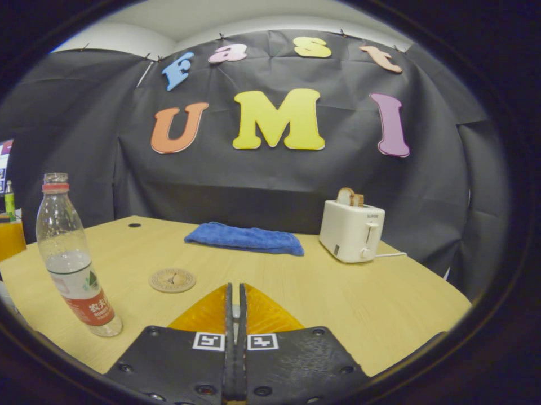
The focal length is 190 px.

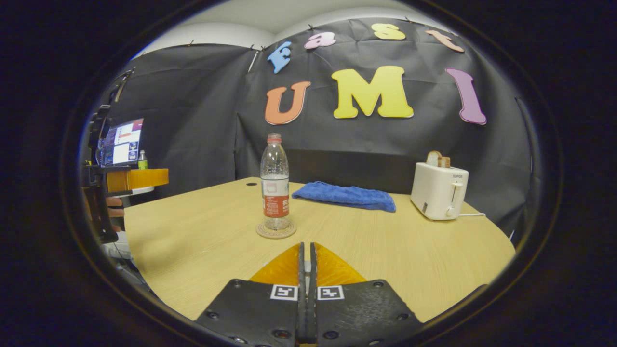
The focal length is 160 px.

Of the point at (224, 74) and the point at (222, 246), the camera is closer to the point at (222, 246).
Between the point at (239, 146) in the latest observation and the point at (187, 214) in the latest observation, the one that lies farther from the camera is the point at (239, 146) in the latest observation.
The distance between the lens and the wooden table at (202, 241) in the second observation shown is 23.6 cm.
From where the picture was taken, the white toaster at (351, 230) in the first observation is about 42.6 cm away.
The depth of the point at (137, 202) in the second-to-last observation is 75.4 cm.
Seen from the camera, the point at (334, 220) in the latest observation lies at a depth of 38.3 cm.
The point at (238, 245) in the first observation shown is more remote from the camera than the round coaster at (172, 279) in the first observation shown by 22.4 cm.
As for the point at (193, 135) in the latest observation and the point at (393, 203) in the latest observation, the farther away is the point at (193, 135) in the latest observation.
